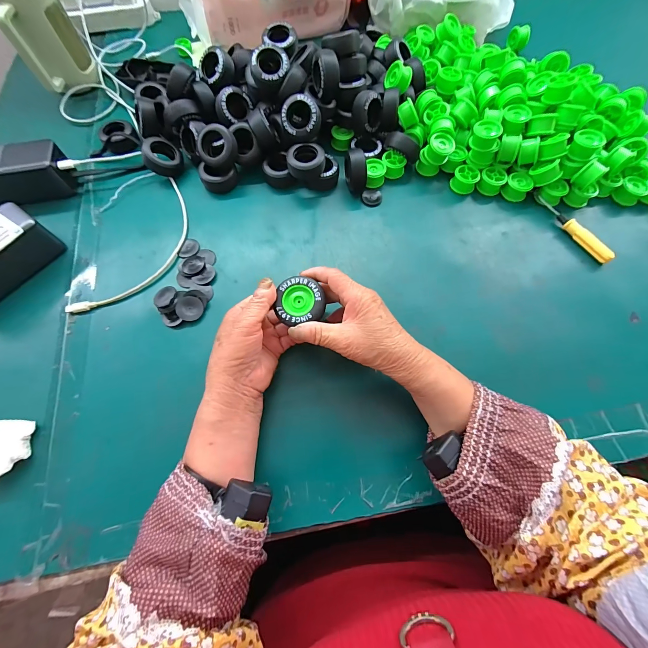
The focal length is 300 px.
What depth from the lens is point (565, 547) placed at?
0.208 metres

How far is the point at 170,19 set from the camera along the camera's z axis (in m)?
0.601

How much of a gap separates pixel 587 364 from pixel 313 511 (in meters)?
0.328

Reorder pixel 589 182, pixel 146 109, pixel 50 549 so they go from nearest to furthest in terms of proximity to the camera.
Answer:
pixel 50 549 → pixel 589 182 → pixel 146 109

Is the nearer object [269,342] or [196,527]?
[196,527]

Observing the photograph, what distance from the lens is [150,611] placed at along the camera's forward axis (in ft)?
0.602

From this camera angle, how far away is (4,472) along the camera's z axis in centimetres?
27.1

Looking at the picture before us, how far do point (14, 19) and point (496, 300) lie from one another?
2.438 feet

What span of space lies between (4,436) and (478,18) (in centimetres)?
87.9

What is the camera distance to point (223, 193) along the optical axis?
418mm

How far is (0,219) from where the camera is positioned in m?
0.338

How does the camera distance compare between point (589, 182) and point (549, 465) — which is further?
point (589, 182)

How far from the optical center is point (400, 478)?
0.288m

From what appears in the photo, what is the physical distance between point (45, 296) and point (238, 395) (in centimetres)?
29.0

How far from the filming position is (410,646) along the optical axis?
0.568 feet

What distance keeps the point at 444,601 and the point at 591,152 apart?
511mm

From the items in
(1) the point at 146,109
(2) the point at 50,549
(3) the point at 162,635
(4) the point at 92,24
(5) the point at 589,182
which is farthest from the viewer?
(4) the point at 92,24

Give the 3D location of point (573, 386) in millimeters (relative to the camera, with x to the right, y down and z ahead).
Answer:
(266, 67, 323)

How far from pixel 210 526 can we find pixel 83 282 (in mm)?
320

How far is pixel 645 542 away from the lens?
0.191 meters

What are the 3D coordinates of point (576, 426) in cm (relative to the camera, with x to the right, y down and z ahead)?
(25.4, 10.3, 30.5)

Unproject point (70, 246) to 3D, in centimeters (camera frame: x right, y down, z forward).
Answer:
(-32.0, -9.8, 38.2)

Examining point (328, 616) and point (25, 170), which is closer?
point (328, 616)
